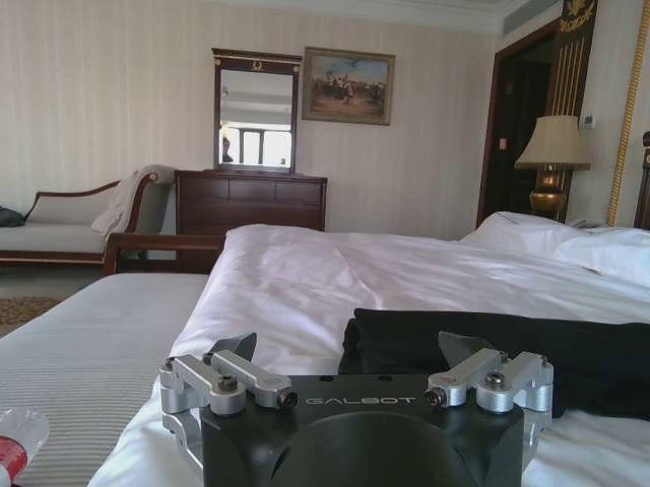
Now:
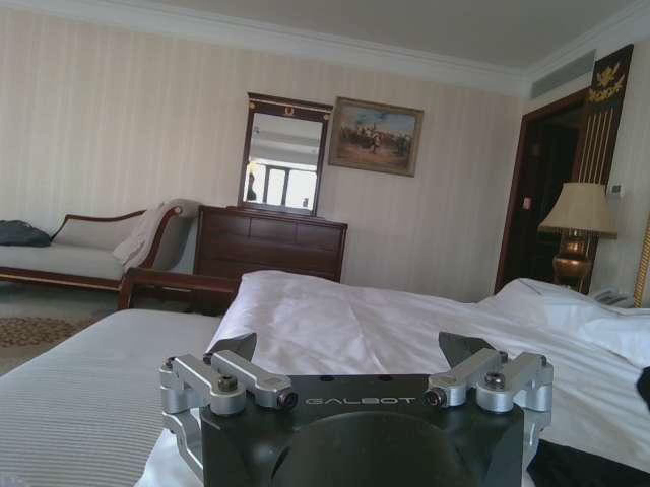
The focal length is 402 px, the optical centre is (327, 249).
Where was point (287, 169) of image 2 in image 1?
[261, 131]
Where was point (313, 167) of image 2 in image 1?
[287, 127]
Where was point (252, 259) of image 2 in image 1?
[234, 220]
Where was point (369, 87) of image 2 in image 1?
[337, 34]
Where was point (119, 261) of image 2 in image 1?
[99, 233]
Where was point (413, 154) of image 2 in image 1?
[388, 102]
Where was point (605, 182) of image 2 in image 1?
[578, 113]
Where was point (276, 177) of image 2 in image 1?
[251, 139]
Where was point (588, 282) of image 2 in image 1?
[564, 214]
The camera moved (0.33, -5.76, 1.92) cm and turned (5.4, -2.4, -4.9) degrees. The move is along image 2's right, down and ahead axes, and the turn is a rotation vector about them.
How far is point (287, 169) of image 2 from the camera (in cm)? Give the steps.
Same point in image 1: (261, 131)
Lens distortion: small
Corrected for the turn = (261, 131) rotated by (-5.4, 2.4, 4.9) degrees = (288, 167)
Shift in y = 167 - 169 = -2 px, too small to triangulate
Estimated depth ≈ 354.5 cm
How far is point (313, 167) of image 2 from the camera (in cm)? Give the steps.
Same point in image 1: (287, 127)
Lens distortion: small
Corrected for the turn = (287, 127) rotated by (-5.4, 2.4, 4.9) degrees = (313, 165)
Shift in y = 165 - 167 = -2 px, too small to triangulate
Estimated depth ≈ 356.1 cm
